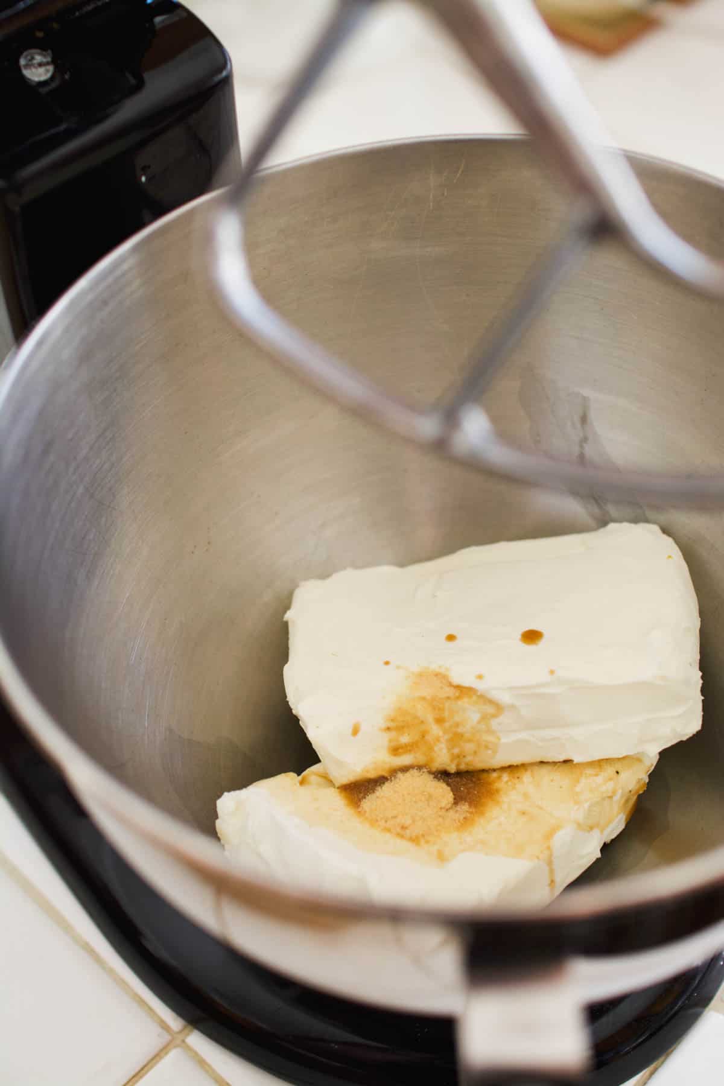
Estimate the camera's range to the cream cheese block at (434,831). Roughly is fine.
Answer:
40 cm.
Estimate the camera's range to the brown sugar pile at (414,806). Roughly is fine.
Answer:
41 cm.
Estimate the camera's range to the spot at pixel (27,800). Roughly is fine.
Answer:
39 cm.
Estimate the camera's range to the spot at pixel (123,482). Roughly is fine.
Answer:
41 cm.
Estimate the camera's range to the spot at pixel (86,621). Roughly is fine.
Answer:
39 cm.
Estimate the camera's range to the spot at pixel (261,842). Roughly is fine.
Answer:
40 cm.
